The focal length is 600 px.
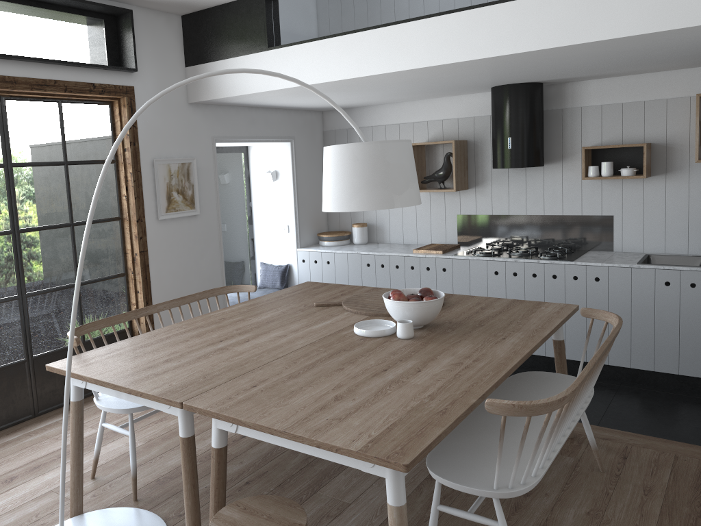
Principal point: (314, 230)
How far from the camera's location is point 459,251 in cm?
544

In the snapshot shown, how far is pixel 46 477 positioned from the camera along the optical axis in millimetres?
3279

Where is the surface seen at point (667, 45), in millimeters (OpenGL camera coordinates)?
(1976, 1039, -3398)

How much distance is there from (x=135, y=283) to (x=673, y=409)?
3892 millimetres

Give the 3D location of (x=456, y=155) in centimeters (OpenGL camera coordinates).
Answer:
(125, 66, -537)

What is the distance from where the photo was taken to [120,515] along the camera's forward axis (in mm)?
2844

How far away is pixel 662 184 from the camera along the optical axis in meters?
4.69

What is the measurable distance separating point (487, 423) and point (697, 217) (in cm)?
307

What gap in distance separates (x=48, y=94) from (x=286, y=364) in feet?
8.73

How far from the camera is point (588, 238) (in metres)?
5.05

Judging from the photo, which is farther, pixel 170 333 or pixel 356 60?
pixel 356 60

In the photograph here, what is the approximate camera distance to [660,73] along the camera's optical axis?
461cm

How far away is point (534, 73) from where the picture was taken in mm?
4307

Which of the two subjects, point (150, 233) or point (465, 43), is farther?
point (150, 233)

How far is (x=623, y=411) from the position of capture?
3997 mm

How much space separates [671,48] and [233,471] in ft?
11.3

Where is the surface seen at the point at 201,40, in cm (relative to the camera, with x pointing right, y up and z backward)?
(-90, 150, -477)

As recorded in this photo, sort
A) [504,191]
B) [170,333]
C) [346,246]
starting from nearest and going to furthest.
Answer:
[170,333] → [504,191] → [346,246]

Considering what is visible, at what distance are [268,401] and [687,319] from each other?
11.2 ft

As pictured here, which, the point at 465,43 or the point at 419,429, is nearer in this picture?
the point at 419,429

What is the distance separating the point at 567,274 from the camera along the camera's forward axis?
4638mm

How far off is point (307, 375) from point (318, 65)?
241 centimetres

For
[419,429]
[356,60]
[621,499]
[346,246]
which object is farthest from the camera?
[346,246]
